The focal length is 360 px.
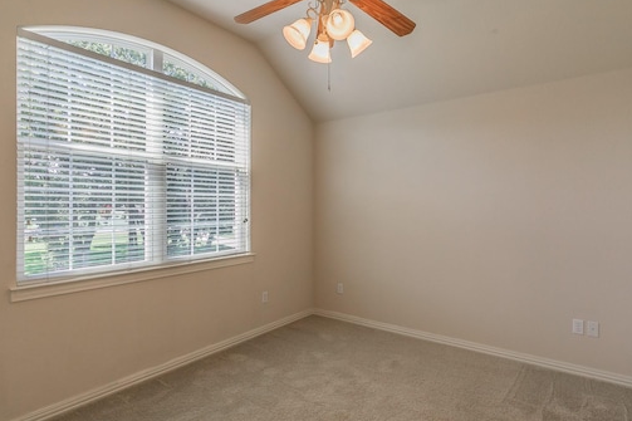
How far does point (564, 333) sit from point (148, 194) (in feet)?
11.4

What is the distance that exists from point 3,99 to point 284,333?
9.32 ft

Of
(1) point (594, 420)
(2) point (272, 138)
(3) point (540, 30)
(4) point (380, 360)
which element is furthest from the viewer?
(2) point (272, 138)

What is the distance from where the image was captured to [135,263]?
283cm

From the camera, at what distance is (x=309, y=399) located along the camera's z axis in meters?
2.47

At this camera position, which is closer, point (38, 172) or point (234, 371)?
point (38, 172)

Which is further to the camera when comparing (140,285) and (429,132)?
(429,132)

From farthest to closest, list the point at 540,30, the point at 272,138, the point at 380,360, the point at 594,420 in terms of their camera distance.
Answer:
the point at 272,138 → the point at 380,360 → the point at 540,30 → the point at 594,420

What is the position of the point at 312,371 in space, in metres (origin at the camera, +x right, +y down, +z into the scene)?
(-0.02, 1.28, 2.87)

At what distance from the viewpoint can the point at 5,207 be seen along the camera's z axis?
2.19m

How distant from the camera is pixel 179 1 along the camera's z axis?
2.93 m

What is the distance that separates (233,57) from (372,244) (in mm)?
2318

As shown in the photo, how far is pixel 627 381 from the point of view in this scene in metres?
2.54

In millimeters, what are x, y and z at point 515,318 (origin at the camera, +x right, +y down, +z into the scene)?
(1739, 938, 3045)

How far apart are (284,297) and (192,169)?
172 cm

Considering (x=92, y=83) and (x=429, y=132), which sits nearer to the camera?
(x=92, y=83)

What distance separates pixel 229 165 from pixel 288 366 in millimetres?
1864

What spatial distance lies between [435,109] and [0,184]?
3.35 metres

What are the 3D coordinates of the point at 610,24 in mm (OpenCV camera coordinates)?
(1988, -1254, 2370)

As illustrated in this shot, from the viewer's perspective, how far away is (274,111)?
3.86m

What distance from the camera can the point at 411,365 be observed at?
2957mm

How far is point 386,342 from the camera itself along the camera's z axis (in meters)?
3.46

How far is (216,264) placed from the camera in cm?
331
